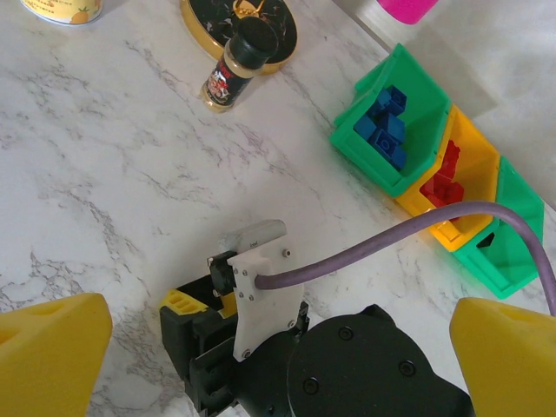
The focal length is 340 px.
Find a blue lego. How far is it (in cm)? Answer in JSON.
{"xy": [387, 122], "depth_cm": 48.2}
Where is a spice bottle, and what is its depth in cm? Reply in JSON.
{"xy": [254, 43], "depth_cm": 29.5}
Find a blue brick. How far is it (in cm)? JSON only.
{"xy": [396, 106], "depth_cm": 48.2}
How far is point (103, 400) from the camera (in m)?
0.25
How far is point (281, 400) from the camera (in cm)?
19.3
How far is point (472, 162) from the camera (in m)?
0.54
